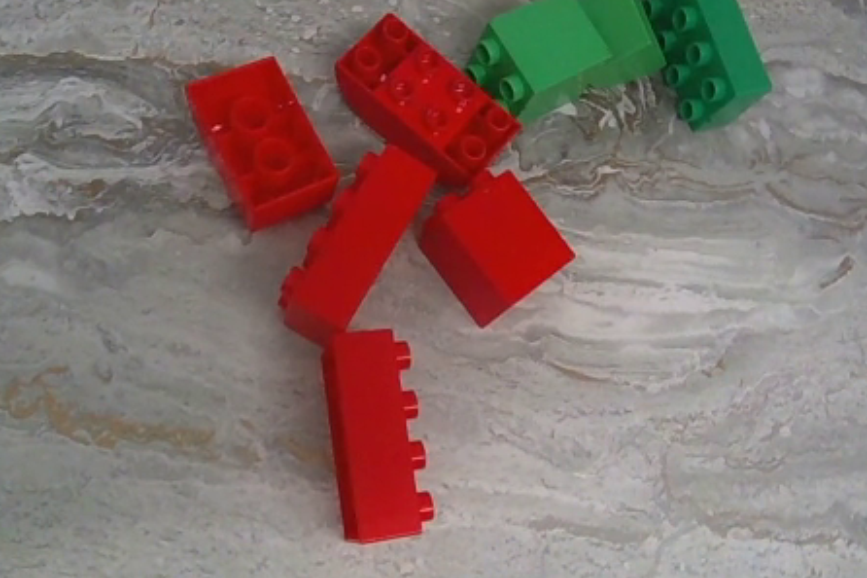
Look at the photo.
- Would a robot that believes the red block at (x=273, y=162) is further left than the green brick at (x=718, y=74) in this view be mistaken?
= no
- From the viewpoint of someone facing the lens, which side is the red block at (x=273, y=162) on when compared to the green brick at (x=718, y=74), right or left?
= right
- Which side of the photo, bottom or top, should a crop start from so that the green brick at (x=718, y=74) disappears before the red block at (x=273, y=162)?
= top
